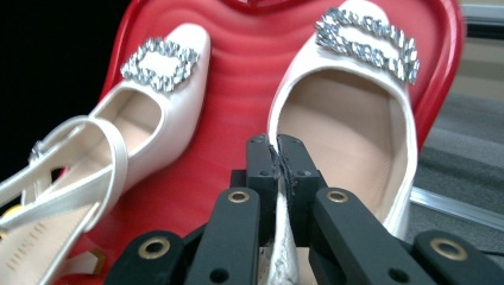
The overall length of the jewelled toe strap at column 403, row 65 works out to 6 centimeters.
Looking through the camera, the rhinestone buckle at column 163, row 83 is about 18 centimeters away.
